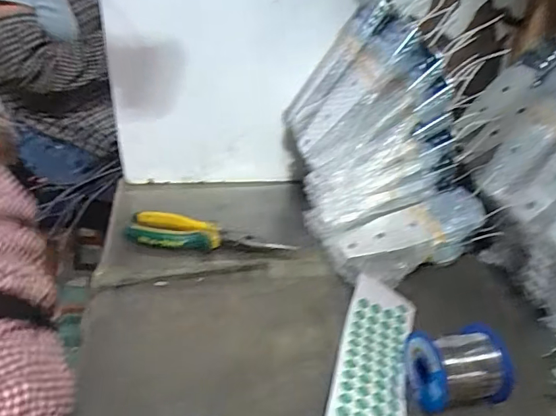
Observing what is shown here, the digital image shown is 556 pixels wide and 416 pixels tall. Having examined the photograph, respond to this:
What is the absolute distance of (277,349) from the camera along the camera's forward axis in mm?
422

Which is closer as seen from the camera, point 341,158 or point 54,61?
point 341,158

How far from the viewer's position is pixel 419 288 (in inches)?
20.13

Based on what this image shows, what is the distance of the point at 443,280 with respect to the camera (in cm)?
52.6

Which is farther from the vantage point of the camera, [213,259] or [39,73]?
[39,73]

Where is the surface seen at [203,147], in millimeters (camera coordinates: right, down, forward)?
(-104, -85, 634)

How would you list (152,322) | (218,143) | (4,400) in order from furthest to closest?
1. (218,143)
2. (152,322)
3. (4,400)

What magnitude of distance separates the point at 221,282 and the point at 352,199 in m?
0.179

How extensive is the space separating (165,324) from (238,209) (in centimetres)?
20.1

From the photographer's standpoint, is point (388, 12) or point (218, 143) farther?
point (218, 143)

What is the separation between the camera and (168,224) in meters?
0.543

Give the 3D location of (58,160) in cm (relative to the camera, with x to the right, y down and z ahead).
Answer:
(-51.9, -11.3, 107.2)

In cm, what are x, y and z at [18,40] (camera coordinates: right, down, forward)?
(-50.4, -32.6, 88.3)

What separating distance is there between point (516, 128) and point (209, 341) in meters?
0.407

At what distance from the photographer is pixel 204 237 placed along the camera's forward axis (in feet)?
1.712

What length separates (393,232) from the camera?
50.7 centimetres

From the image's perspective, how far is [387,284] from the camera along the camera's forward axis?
483 millimetres

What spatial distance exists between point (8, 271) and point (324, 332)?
27.7cm

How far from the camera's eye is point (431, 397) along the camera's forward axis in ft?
1.170

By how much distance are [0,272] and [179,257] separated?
0.829 feet

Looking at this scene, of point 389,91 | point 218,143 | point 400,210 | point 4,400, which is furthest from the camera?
point 218,143

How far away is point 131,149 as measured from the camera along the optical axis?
0.623 metres

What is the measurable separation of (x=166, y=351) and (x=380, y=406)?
0.192 m
